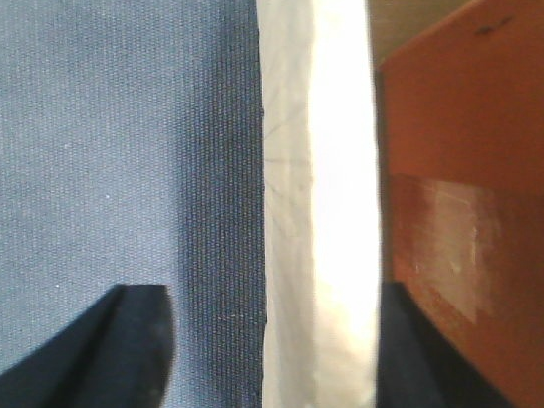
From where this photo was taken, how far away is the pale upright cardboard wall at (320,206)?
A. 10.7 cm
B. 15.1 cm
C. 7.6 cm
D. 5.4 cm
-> C.
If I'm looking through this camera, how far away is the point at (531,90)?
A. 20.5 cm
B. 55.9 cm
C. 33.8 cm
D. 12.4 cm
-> D.
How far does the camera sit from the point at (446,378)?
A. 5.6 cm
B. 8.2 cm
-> B.
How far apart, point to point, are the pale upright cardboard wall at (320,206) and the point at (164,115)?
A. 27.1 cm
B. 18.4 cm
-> B.
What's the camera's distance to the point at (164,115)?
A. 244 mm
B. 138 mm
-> A.
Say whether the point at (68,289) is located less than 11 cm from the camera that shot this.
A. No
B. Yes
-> A.
